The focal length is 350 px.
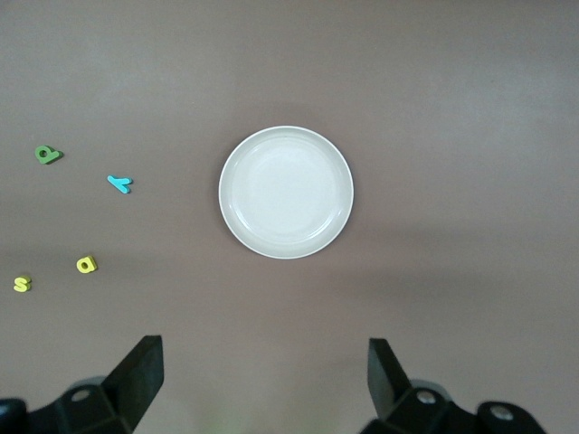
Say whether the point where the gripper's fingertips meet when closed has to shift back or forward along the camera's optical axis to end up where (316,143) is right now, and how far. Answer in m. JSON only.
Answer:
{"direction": "forward", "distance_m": 0.348}

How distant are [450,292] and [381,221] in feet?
0.572

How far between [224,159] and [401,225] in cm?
29.4

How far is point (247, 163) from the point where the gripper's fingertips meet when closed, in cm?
39.0

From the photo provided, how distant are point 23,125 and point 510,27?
72.2 cm

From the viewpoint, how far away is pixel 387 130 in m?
0.525

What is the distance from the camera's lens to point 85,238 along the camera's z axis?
0.549 metres

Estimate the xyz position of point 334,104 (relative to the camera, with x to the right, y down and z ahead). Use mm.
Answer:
(63, -168, 515)

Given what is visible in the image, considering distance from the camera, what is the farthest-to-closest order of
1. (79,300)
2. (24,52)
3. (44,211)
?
(79,300)
(44,211)
(24,52)

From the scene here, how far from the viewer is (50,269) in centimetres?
55.9

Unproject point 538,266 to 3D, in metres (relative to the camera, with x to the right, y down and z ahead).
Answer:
(0.412, 0.080, 0.578)

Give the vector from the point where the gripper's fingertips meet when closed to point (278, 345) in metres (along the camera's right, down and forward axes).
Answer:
(-0.012, 0.159, 0.434)

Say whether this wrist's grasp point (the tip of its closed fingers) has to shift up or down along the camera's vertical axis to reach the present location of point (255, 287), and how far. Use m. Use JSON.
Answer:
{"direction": "down", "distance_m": 0.053}

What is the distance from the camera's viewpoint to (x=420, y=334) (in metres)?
0.598

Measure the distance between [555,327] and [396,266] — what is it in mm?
310

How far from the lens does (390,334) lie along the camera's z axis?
0.597 metres

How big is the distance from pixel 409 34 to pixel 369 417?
641 mm

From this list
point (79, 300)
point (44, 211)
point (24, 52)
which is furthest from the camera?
point (79, 300)

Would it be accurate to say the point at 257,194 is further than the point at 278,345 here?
No

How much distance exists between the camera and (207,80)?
502 millimetres

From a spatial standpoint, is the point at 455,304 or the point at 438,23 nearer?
the point at 438,23

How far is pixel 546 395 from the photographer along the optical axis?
2.067 feet

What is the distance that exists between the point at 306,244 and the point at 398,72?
0.289 metres

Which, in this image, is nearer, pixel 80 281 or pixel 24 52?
pixel 24 52

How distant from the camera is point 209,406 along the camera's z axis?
623mm

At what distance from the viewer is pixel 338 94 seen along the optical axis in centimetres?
51.2

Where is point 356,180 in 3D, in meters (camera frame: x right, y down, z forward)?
(0.100, -0.059, 0.539)
